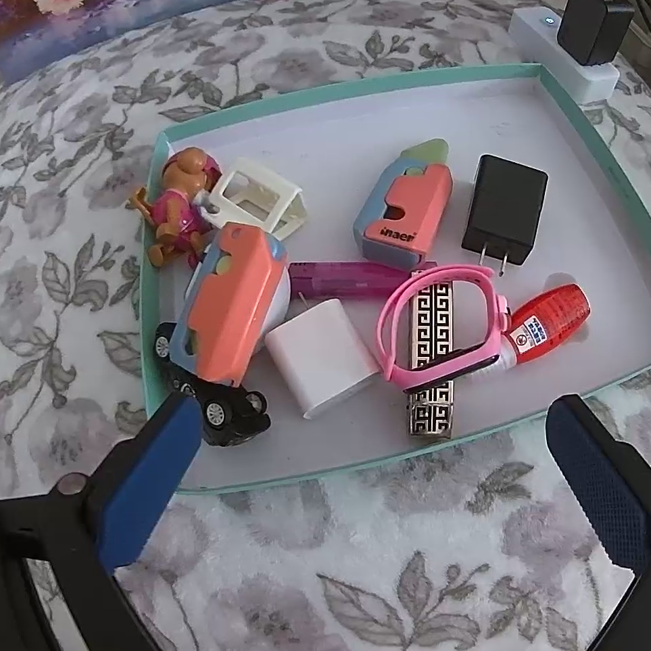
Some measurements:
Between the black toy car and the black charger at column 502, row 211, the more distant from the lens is the black charger.
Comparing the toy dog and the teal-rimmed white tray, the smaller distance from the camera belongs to the toy dog.
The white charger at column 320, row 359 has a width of 4.0 cm.
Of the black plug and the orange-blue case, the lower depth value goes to the orange-blue case.
